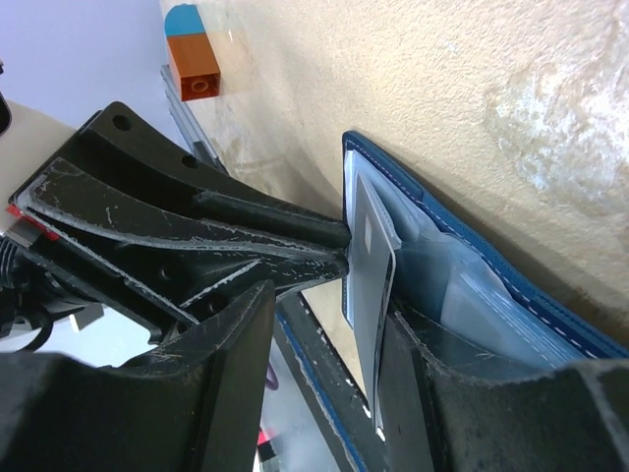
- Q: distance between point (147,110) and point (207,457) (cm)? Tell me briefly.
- In the real scene, point (147,110) and point (207,457) are separated by 62.7 cm, point to point.
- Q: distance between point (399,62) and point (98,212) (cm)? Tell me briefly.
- In the real scene, point (399,62) and point (98,212) are separated by 11.9 cm, point to point.
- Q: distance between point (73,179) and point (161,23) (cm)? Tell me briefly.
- In the real scene, point (73,179) and point (161,23) are separated by 48.1 cm, point to point.
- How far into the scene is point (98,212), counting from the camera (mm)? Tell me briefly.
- The z-distance from the camera to point (98,212) is 144 mm.
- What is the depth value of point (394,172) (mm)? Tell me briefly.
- The depth of point (394,172) is 126 mm.
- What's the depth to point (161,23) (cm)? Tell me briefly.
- In this image, the depth of point (161,23) is roughly 52.0 cm.
